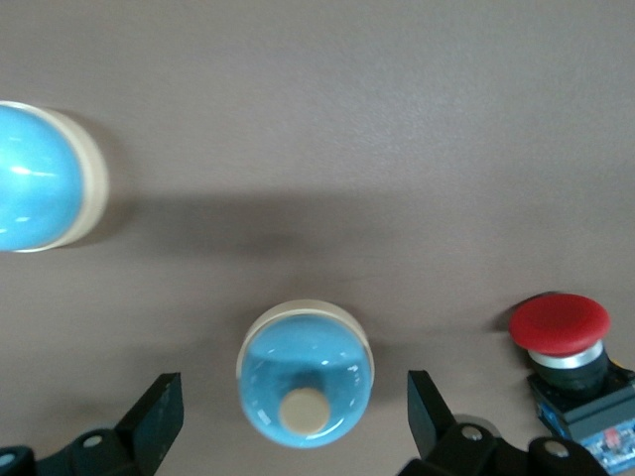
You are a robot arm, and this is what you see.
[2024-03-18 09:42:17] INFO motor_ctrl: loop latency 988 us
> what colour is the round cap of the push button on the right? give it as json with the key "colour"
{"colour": "red"}
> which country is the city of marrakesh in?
marrakesh is in morocco.
> From the wrist cam's point of view, where is the red push button near (563, 340) relative to the gripper's aim, horizontally and vertically? Measure in centimetres. Answer in a sentence.
Relative to where the gripper currently aims, the red push button near (563, 340) lies 11.0 cm to the right and 1.9 cm up.
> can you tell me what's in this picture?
a robot gripper's black fingers are over a plain grey surface with two rounded blue and cream objects and a red mushroom-style push button on the right.
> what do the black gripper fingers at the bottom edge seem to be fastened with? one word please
screws
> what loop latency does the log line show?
988 us
